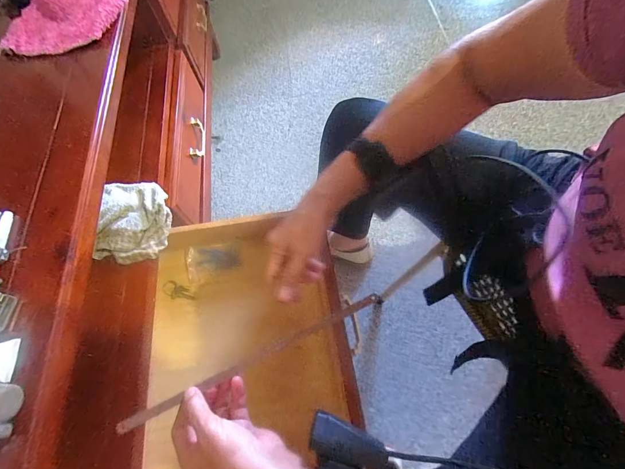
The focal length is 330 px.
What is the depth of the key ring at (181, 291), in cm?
66.7
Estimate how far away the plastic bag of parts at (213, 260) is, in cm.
68.8
